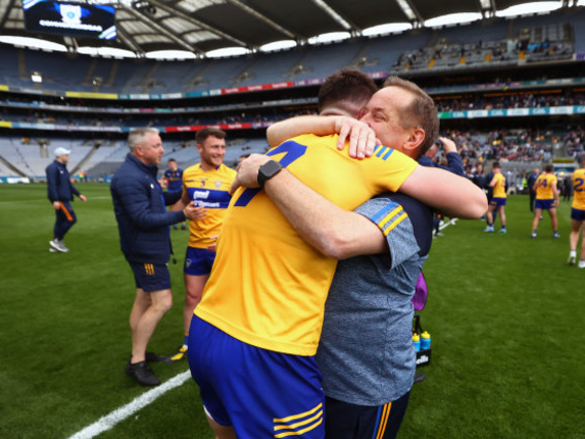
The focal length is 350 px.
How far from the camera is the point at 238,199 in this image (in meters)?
1.31

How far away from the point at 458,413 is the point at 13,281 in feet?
24.6

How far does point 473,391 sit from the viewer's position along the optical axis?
3.27 meters

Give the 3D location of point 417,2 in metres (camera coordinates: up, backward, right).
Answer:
(21.38, -35.04, 12.26)

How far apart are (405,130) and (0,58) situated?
67.3 meters

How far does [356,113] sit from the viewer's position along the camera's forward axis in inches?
61.5

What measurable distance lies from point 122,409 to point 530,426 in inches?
132

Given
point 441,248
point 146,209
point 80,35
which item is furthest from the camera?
point 80,35

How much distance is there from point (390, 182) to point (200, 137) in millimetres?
3404

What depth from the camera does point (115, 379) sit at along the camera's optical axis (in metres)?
3.49

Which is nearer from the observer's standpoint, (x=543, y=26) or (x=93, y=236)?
(x=93, y=236)

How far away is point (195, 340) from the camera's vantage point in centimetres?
123

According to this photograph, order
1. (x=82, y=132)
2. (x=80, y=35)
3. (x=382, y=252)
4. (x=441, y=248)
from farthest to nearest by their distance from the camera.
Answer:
1. (x=82, y=132)
2. (x=80, y=35)
3. (x=441, y=248)
4. (x=382, y=252)

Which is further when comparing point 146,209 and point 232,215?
point 146,209

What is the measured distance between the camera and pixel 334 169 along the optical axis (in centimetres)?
113

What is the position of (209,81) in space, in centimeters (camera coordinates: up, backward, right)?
(2084, -5315, -1248)

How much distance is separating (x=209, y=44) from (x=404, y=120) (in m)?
55.0

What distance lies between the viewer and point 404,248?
1118mm

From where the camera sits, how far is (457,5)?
36167mm

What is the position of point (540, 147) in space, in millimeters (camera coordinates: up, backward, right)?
(6502, -32272, 22405)

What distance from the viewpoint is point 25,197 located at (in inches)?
884

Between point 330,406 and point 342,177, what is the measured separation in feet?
2.66
